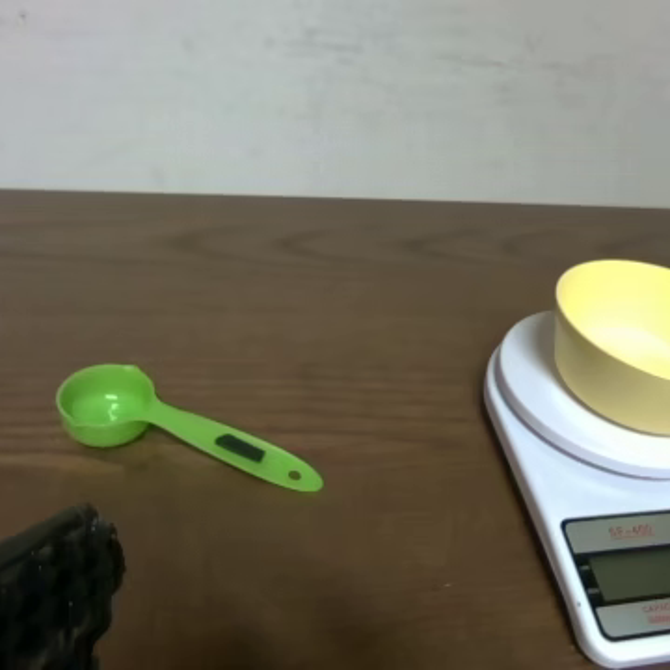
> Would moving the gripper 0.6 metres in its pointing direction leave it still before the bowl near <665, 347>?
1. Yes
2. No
2
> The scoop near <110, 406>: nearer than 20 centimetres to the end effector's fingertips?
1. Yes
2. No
2
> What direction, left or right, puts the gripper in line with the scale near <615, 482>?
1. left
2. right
2
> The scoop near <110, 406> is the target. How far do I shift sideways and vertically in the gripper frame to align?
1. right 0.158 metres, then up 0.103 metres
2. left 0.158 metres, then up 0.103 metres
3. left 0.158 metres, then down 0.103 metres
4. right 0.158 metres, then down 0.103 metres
3
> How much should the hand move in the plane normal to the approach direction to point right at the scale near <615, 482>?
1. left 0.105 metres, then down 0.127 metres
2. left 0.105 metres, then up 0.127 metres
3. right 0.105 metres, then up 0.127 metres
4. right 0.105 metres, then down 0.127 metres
4
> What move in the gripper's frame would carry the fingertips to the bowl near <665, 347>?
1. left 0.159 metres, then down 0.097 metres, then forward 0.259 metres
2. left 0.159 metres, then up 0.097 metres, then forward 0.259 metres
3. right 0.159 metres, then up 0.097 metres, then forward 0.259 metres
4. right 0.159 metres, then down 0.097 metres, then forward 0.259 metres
4
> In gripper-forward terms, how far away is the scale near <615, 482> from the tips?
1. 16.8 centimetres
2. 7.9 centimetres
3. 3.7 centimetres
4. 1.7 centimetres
1
